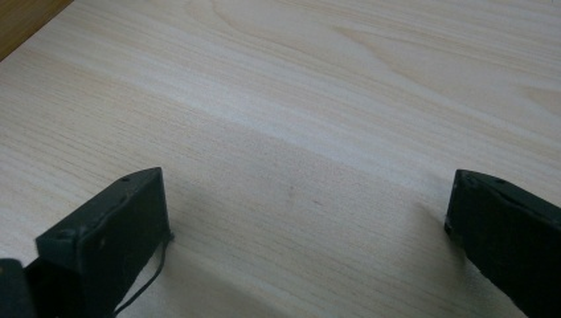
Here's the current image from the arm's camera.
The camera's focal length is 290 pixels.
lens-to-spot at pixel x=13, y=89 distance: 12.6 cm
the spot at pixel x=311, y=192 depth: 10.4 cm
the spot at pixel x=494, y=85 → the spot at pixel x=193, y=104 length: 13.2 cm
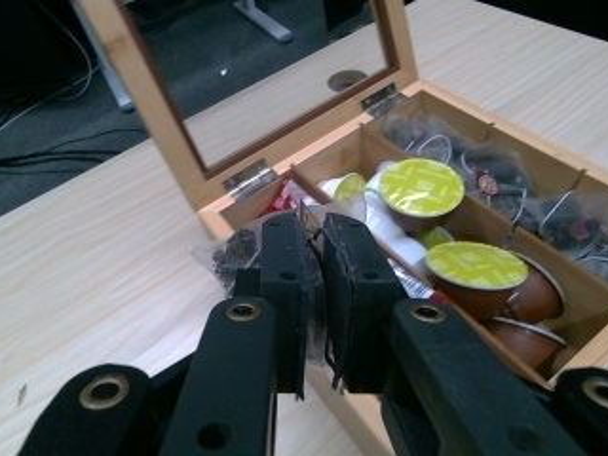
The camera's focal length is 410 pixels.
lens-to-spot at pixel x=521, y=185 distance: 31.4 cm
the spot at pixel x=403, y=398 depth: 7.6 cm
the spot at pixel x=48, y=171 → the spot at pixel x=403, y=398 length: 174.6 cm
